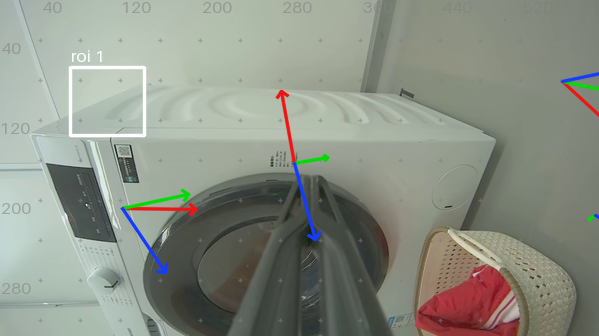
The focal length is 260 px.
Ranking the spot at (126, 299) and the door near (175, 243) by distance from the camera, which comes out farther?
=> the spot at (126, 299)
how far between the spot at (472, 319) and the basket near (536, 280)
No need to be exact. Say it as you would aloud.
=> thirteen centimetres
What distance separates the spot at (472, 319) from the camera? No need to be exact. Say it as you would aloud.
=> forty-one centimetres
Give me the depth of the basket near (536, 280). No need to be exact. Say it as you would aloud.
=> thirty-four centimetres
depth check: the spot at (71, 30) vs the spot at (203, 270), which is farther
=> the spot at (71, 30)
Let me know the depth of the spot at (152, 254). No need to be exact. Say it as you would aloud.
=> forty-two centimetres
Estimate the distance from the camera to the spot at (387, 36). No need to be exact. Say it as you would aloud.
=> eighty-nine centimetres
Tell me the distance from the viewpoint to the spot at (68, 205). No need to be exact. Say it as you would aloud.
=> forty-two centimetres
